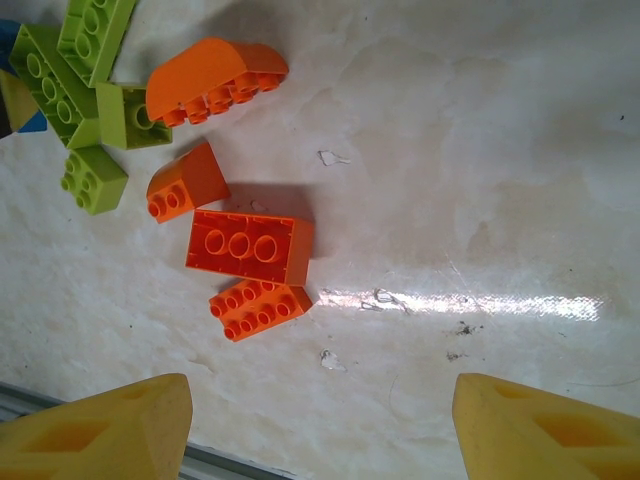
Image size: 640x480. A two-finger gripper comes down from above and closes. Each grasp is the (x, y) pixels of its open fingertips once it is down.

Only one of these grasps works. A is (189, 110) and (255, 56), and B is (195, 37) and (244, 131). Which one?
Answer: B

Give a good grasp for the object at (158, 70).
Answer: [[207, 32], [241, 130]]

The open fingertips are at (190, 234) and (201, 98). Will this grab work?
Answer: No

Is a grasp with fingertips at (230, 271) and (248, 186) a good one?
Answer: Yes

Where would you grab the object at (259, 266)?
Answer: [[236, 280], [264, 177]]

